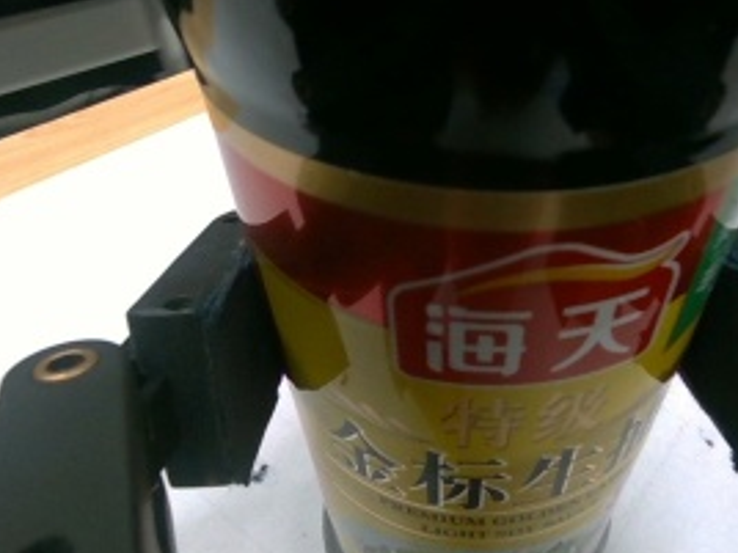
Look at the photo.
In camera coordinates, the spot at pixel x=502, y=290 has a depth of 4.7 cm.
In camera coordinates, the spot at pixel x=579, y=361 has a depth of 5.3 cm.
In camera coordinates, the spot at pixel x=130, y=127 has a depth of 37.6 cm.
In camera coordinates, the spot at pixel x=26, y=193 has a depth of 29.4 cm.
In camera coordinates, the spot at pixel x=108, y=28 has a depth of 164.4 cm.
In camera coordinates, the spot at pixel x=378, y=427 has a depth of 6.5 cm.
